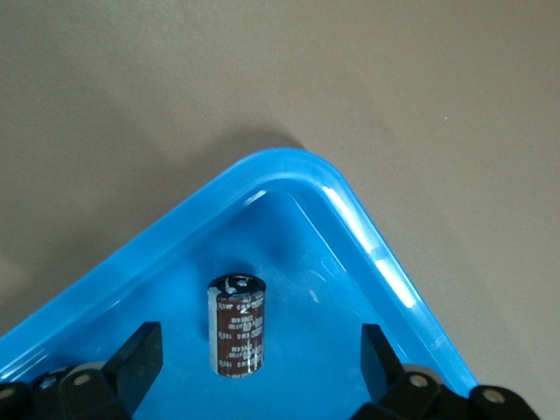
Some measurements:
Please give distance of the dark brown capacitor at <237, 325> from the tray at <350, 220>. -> 7.6 cm
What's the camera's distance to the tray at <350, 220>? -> 16.2 cm
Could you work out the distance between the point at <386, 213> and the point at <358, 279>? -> 4.2 cm
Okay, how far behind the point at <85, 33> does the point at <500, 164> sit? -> 4.6 cm
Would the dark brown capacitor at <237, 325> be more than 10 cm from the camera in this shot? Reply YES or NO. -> YES
